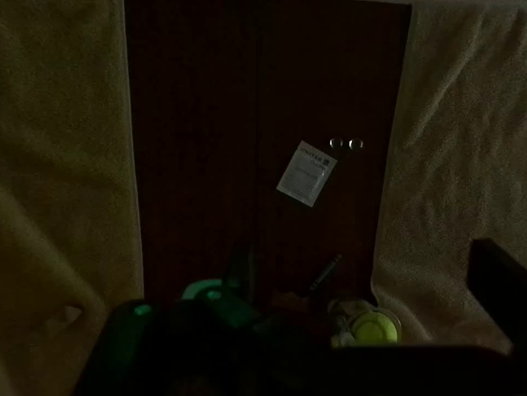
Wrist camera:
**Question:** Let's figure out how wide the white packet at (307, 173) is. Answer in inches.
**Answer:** 2.5 in

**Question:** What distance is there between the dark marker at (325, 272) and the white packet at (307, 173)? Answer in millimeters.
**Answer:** 162 mm

